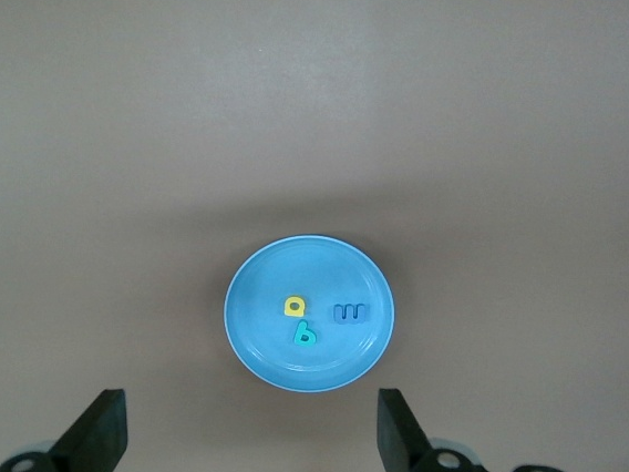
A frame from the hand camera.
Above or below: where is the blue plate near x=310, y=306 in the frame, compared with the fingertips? above
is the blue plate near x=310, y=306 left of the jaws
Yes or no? no
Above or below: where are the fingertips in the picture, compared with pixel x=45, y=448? above
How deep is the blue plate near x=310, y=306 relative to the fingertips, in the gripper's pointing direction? 34.8 cm
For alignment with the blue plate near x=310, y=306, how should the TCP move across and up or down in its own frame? right 4.6 cm / down 5.2 cm
